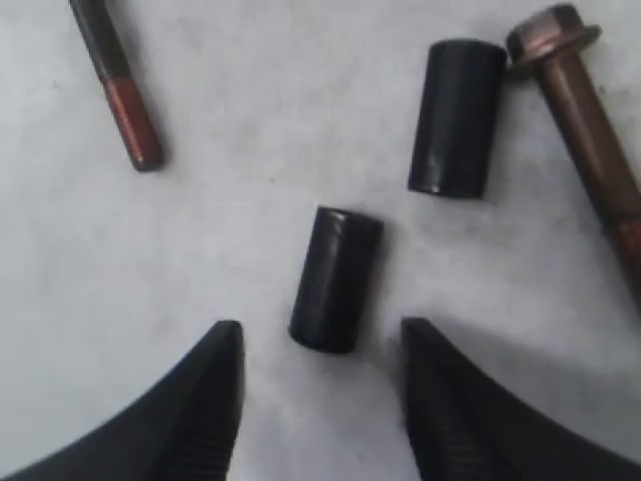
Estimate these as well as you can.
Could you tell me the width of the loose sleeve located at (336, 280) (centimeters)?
Probably around 1.7 cm.

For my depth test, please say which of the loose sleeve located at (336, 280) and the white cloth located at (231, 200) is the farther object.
The white cloth is the farther one.

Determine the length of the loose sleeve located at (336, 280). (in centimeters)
I'd put the loose sleeve located at (336, 280) at 3.4 cm.

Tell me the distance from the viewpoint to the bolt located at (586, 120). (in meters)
Approximately 0.106 m.

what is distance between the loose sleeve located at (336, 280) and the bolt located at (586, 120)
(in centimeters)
6.5 cm or so.

